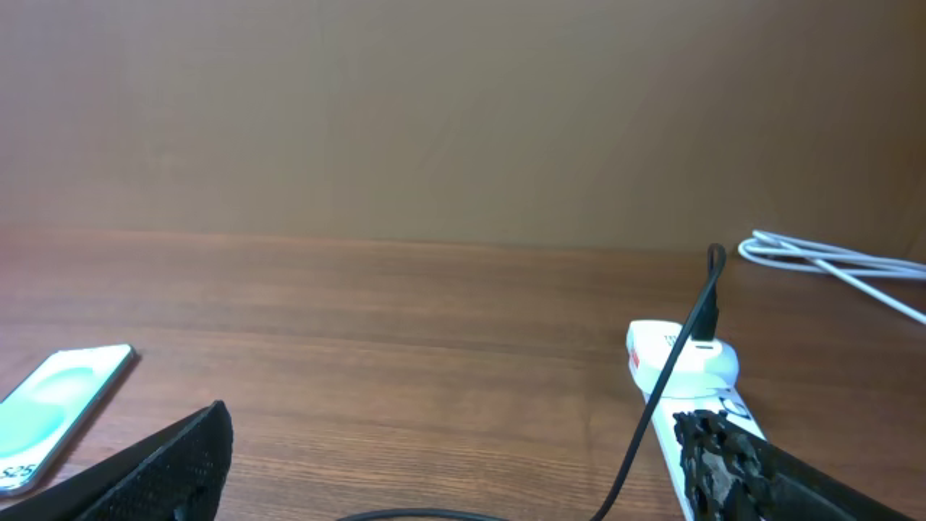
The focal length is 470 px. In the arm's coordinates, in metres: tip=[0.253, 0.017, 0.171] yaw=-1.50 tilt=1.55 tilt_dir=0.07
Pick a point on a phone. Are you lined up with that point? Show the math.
Phone: pixel (49, 404)
Spot straight below the gripper: below the image
Error right in the image: about -0.307 m
Error up in the image: about 0.196 m
Image right, in the arm's axes = (cos(yaw), sin(yaw)) = (cos(-1.50), sin(-1.50)) = (0.071, -0.997)
Image up, in the arm's axes = (-sin(yaw), cos(yaw)) = (0.997, 0.071)
Move = error right * image right + error up * image up = -0.307 * (0.071, -0.997) + 0.196 * (0.997, 0.071) = (0.174, 0.320) m
New position = tip + move = (0.253, 0.017) + (0.174, 0.320) = (0.427, 0.337) m
Distance to move = sqrt(0.174^2 + 0.320^2) = 0.364 m
Lined up (within 0.02 m)? 0.364 >= 0.02, so no
